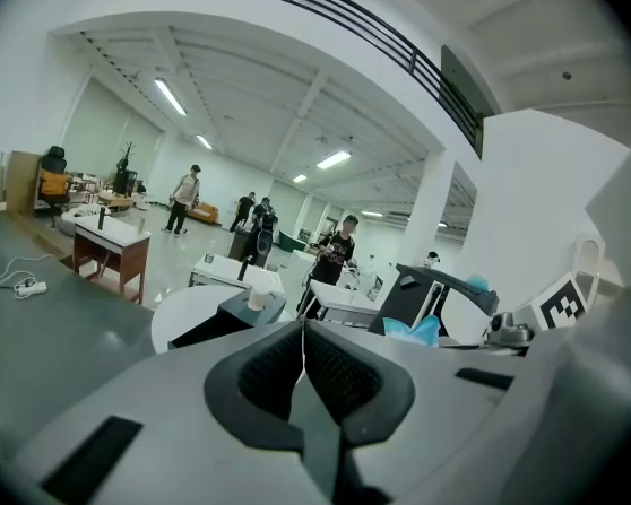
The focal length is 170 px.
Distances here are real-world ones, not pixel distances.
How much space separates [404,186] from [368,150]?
1451 mm

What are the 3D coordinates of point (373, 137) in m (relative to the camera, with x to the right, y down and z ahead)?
(0.946, -1.789, 2.298)

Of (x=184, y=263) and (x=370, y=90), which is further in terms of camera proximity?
(x=184, y=263)

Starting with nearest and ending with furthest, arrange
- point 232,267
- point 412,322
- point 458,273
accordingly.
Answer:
point 412,322 → point 232,267 → point 458,273

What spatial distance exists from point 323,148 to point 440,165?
7.947 feet

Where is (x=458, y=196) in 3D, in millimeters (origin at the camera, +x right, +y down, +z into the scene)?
(2907, -1076, 2827)

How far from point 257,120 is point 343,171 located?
96.84 inches

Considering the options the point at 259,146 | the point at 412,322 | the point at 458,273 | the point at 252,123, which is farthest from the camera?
the point at 259,146

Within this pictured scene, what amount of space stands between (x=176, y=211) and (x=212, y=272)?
3.416 m

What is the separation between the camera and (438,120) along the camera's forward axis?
4.536ft

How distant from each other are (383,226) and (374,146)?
378.8 centimetres

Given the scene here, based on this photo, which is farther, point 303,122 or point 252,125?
point 252,125

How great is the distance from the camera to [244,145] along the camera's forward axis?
4311 mm

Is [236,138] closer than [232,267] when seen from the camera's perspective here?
No

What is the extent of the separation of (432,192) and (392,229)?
4.295 metres

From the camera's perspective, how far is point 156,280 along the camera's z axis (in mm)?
1712

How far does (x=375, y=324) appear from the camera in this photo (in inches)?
51.40

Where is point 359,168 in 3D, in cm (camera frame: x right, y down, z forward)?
(105.2, -195.8, 372.4)

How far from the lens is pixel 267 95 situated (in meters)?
1.906

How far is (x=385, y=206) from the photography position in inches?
198.82

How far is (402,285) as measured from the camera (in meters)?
1.191

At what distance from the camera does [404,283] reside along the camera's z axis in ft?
3.859

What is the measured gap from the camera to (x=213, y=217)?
15.976ft
